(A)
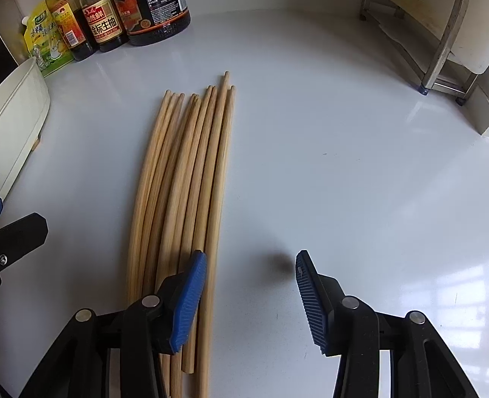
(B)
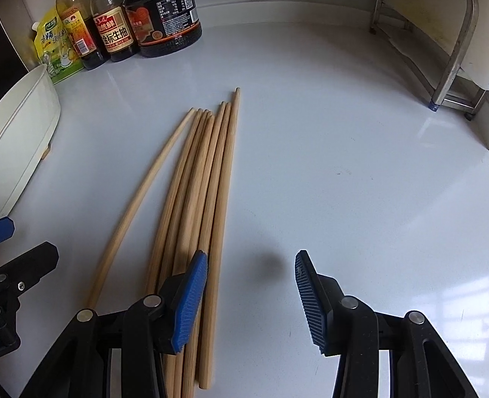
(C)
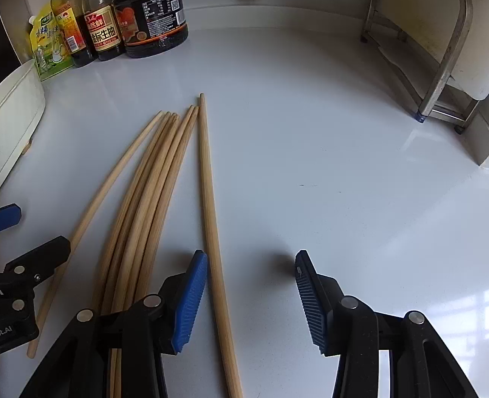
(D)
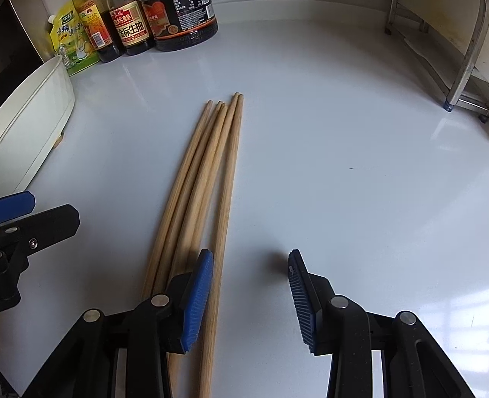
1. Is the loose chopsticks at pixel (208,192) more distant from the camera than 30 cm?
Nope
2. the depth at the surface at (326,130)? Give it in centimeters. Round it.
Approximately 17 cm
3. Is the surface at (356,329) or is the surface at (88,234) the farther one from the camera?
The surface at (88,234)
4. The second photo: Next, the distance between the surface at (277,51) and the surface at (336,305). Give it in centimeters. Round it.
Approximately 28 cm
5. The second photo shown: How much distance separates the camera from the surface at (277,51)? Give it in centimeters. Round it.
Approximately 25 cm
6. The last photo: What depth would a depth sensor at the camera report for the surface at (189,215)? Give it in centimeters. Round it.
Approximately 14 cm
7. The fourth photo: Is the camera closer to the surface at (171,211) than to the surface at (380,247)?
Nope
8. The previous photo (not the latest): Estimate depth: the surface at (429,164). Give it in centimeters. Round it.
Approximately 16 cm
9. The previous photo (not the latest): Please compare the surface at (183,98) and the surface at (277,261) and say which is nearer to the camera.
The surface at (277,261)
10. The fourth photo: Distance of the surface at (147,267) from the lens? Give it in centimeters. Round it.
Approximately 13 cm
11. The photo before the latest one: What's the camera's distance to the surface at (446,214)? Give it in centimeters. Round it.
Approximately 13 cm
